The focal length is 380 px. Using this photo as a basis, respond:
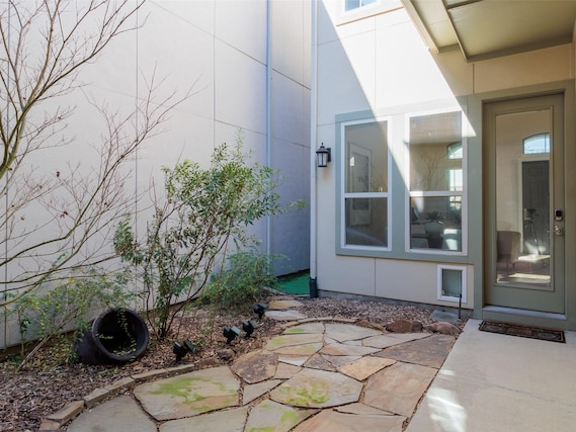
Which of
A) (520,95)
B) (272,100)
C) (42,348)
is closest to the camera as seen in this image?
(42,348)

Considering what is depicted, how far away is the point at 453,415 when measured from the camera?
7.43 ft

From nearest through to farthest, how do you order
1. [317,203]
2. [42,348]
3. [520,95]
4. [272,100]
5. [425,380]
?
1. [425,380]
2. [42,348]
3. [520,95]
4. [317,203]
5. [272,100]

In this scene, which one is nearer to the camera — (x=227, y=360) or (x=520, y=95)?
(x=227, y=360)

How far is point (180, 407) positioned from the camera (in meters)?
2.39

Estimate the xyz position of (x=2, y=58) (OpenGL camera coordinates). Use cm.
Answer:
(-234, 129, -317)

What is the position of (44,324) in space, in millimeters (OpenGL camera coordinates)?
(-1919, -852, -3046)

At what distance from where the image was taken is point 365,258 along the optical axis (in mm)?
4893

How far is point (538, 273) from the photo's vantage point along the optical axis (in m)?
3.94

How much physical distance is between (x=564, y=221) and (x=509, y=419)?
7.88 ft

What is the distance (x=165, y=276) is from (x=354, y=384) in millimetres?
1862

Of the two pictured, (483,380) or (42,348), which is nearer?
(483,380)

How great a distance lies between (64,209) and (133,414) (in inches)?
84.9

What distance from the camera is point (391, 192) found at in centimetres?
470

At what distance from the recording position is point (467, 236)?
13.8 feet

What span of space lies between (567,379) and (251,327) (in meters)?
2.50

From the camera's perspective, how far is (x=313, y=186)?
17.5 ft

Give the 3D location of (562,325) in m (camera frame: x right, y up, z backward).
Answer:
(2.66, -1.06, -3.70)

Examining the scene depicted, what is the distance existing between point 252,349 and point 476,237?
2648 mm

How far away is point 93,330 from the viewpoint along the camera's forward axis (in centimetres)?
296

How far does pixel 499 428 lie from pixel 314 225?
345 centimetres

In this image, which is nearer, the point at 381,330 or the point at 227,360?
the point at 227,360

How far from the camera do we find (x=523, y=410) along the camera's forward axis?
7.61ft
